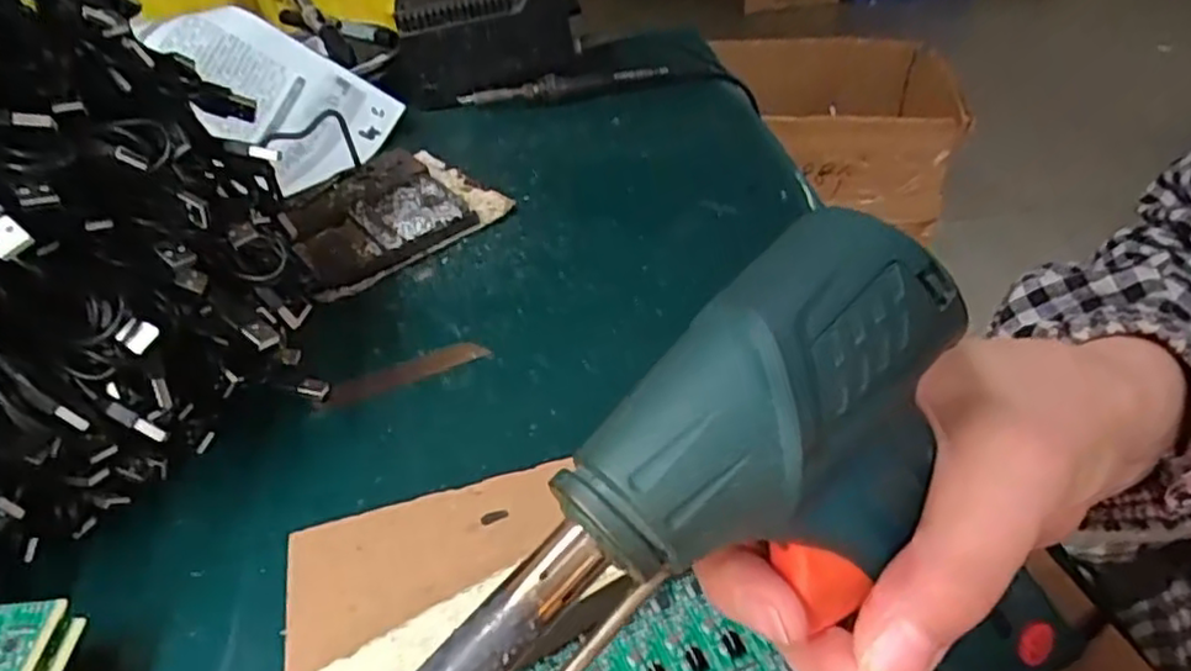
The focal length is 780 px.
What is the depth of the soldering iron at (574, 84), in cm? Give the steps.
Edges: (461, 95), (708, 75)
Real span across the view ≈ 21.1 cm
Span in pixels = sqrt((708 - 461)^2 + (95 - 75)^2) = 248 px
Depth = focal length * real span / span in pixels = 780 * 21.1 / 248 = 66.4 cm
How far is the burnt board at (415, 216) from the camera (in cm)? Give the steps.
Edges: (315, 299), (512, 198)
Real span across the view ≈ 14.9 cm
Span in pixels = sqrt((512 - 315)^2 + (299 - 198)^2) = 221 px
Depth = focal length * real span / span in pixels = 780 * 14.9 / 221 = 52.6 cm
